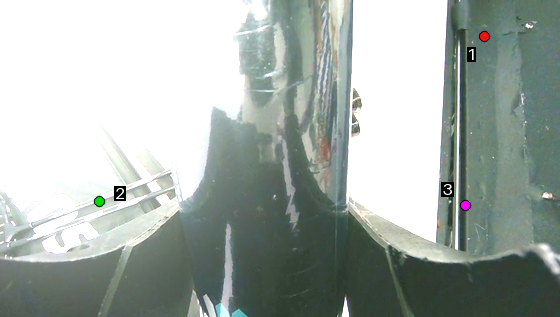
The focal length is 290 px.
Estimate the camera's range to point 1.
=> 0.387m
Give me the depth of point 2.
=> 0.324m
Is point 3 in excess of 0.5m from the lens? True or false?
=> False
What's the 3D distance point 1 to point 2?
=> 0.537m
